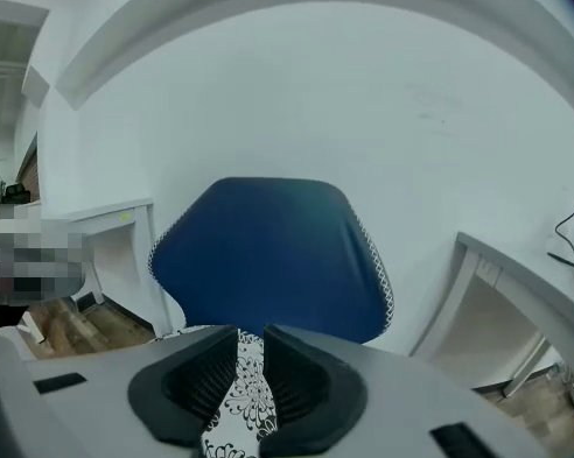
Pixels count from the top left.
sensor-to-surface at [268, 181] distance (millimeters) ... 327
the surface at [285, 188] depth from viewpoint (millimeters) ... 314
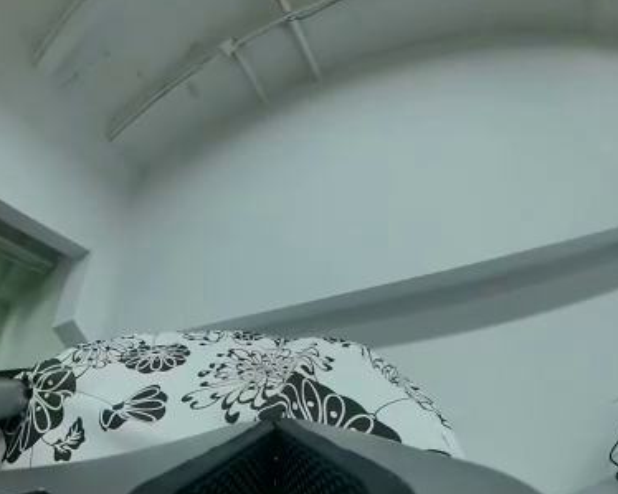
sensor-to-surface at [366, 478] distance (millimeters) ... 52
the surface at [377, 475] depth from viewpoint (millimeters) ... 53
